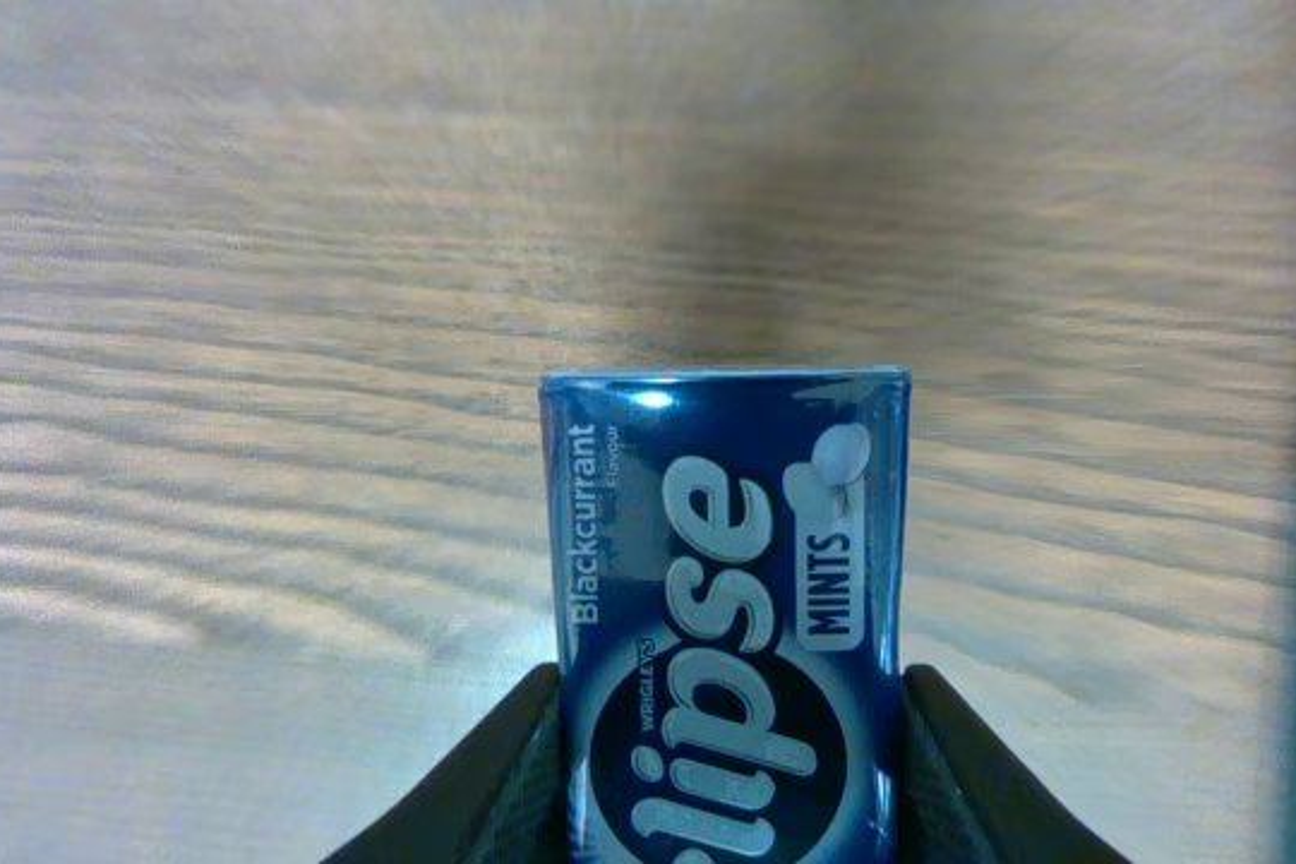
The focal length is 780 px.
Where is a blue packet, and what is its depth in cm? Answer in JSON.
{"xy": [728, 471], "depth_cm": 7.7}
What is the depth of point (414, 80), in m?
0.199
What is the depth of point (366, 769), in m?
0.197
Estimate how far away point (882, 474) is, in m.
0.077
